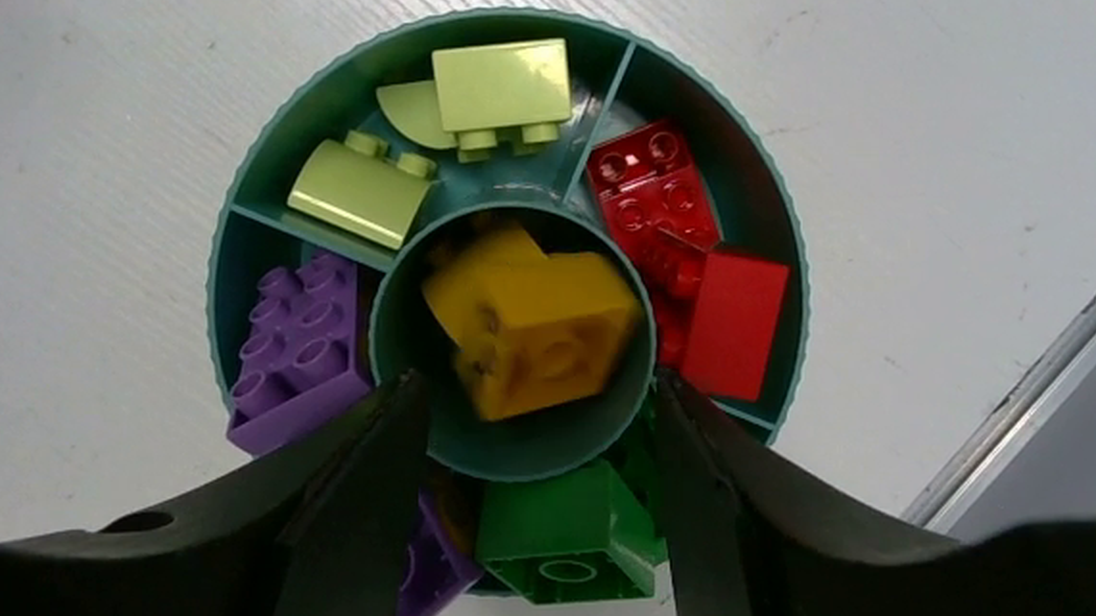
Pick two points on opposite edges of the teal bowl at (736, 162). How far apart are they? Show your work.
Actual span ~ 10.7 cm
Edges: (453, 469), (596, 21)
Span in pixels = sqrt((596 - 453)**2 + (469 - 21)**2) = 470 px
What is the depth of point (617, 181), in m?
0.230
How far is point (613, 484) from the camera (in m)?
0.167
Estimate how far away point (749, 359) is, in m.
0.170
